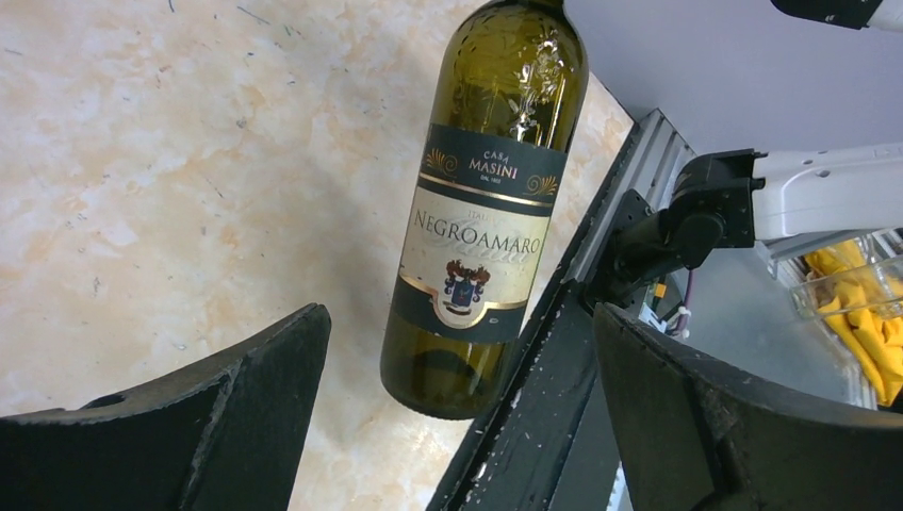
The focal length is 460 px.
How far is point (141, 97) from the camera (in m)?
0.29
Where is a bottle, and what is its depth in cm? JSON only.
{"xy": [515, 68], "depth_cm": 20.7}
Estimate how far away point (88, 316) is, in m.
0.23
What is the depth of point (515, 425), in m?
0.35
